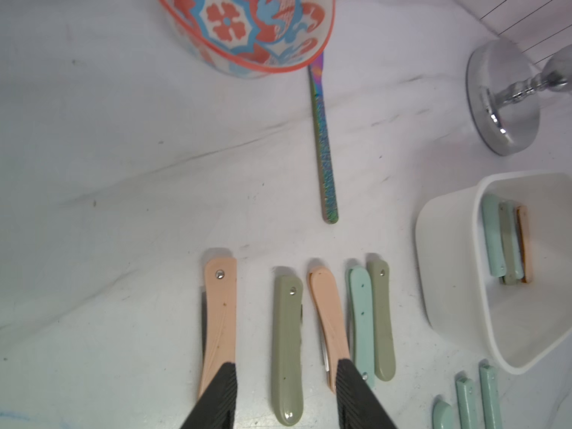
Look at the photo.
1. Relative to my fingertips, how far to the side is the loose olive knife at (288, 313)? (in metres)
right by 0.008 m
2. how much further forward from fingertips to the loose olive knife at (288, 313)
(in metres)
0.077 m
